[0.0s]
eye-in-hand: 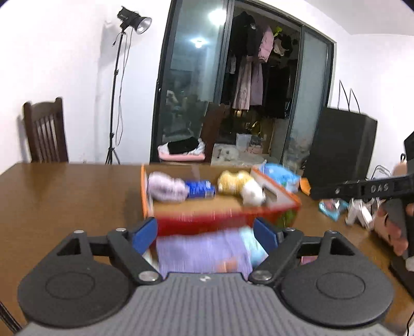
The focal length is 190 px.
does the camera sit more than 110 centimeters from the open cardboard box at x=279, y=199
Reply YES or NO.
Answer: NO.
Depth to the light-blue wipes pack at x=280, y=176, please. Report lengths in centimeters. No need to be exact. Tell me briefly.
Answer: 58 centimeters.
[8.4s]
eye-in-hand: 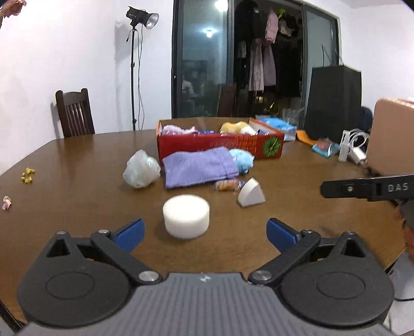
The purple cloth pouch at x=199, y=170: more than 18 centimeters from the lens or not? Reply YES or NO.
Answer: YES.
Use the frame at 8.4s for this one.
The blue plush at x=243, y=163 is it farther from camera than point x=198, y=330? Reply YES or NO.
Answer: YES.
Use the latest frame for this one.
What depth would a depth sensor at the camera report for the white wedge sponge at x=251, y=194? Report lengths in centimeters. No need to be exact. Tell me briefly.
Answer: Depth: 29 centimeters.
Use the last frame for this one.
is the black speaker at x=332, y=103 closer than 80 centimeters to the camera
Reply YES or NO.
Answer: YES.
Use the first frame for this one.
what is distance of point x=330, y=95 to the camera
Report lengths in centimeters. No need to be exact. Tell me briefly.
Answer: It's roughly 215 centimeters from the lens.
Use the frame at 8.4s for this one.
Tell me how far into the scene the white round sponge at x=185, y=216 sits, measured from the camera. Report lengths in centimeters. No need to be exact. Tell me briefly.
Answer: 22 centimeters or so.
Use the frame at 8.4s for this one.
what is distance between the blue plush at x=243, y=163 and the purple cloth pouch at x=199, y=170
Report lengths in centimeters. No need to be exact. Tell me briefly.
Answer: Just about 10 centimeters.
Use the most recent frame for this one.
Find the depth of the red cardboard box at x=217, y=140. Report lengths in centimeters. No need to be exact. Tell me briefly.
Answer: 43 centimeters or so.
